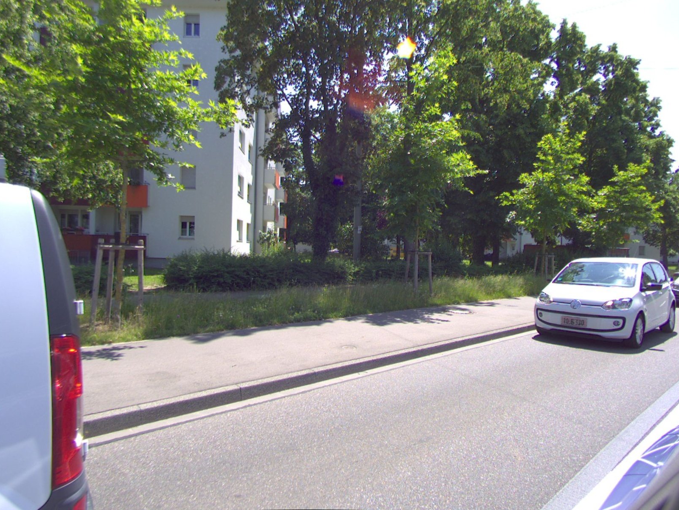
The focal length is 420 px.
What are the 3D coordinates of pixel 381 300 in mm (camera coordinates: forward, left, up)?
(9831, -950, -1002)

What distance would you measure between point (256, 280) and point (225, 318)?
5423mm

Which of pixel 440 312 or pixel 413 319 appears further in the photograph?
pixel 440 312

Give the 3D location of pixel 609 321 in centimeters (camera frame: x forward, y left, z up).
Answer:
(727, -444, -106)

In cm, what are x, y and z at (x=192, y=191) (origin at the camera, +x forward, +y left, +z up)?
(2238, 803, 330)

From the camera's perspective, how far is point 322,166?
14.1 m

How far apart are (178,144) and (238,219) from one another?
783 inches

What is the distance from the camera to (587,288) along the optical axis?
306 inches

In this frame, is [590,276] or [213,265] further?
[213,265]

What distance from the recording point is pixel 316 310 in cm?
866

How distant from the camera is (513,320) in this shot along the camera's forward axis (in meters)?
8.99

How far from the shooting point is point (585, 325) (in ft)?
24.6

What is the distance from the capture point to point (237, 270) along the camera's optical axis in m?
12.3

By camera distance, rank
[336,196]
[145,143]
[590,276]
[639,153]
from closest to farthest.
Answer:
[145,143] < [590,276] < [336,196] < [639,153]

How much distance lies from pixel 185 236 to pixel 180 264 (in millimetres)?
11060

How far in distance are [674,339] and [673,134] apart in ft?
112

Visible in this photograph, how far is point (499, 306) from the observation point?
36.5ft

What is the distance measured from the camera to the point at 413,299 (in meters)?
10.7

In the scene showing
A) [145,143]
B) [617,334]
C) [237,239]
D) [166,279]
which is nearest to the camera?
[145,143]

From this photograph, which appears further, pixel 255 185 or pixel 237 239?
pixel 255 185

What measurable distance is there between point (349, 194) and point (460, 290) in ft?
16.0

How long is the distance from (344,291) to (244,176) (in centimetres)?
1847

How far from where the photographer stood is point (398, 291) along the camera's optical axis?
10779 mm
